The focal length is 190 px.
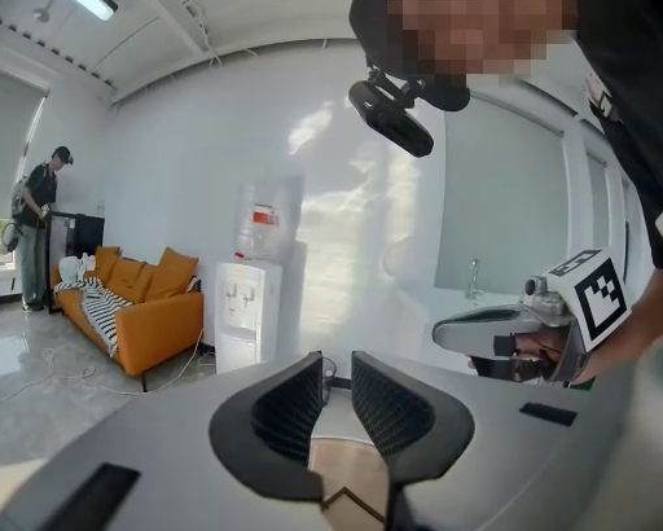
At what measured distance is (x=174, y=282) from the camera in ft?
4.06

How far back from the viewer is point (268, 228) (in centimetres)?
108.9

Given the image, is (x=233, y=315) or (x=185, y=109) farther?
(x=185, y=109)

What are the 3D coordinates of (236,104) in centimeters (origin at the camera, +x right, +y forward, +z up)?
(-82.0, 127.3, 137.7)

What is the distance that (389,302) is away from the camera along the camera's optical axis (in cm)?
125.4

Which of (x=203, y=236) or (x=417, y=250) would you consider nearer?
(x=417, y=250)

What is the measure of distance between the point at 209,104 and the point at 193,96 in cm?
32.0

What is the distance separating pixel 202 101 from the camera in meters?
1.30

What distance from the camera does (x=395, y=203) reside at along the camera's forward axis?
120.8 centimetres

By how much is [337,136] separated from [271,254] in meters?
0.94

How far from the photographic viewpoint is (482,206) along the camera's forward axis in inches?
49.08

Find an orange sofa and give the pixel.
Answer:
(146, 310)

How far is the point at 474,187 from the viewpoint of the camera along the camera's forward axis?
1245 mm

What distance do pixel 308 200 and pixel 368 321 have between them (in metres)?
0.91

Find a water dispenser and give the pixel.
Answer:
[247,310]

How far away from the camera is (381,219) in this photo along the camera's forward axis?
4.018ft

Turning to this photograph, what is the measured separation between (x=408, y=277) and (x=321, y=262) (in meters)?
0.58

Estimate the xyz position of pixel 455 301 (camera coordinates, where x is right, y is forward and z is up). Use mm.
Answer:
(815, 1158, -241)
